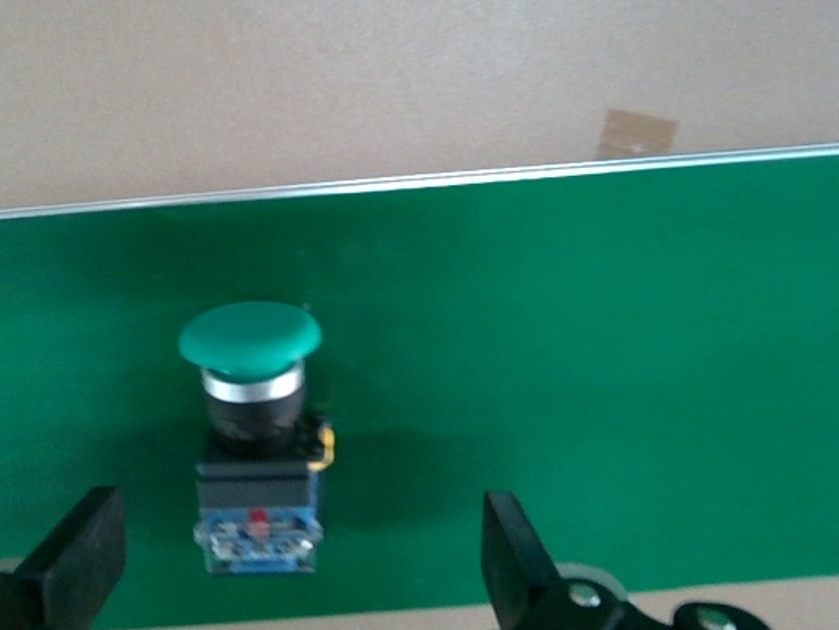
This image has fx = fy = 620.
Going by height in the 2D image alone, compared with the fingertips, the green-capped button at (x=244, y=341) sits higher.
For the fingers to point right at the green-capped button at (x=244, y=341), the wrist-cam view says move up.
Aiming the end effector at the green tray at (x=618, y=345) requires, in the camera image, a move up.
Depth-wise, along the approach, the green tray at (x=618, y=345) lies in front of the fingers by 3.1 cm.
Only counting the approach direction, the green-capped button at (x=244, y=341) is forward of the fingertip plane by 1.7 cm.
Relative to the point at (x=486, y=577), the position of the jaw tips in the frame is higher.
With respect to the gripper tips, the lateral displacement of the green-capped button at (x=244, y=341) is 1.9 cm left.
